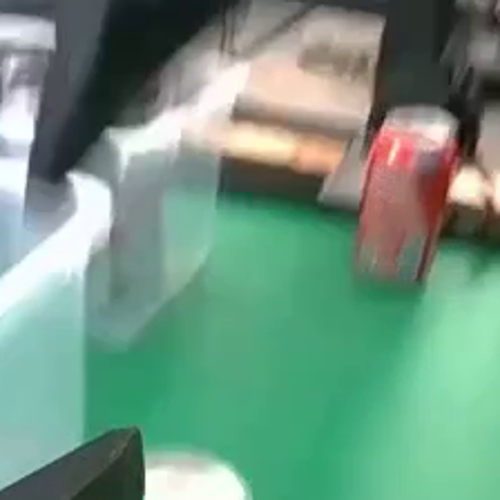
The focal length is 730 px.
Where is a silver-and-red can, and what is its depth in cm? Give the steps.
Position in the image: (414, 157)
Opposite edges: (365, 182), (447, 203)
Span in the image = sqrt((447 - 365)**2 + (203 - 182)**2) = 85 px
Physical span ~ 6.4 cm
Depth = focal length * physical span / span in the image = 730 * 6.4 / 85 = 55.0 cm
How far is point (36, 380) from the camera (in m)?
0.336
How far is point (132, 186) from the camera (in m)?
0.414
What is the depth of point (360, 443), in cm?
43.1
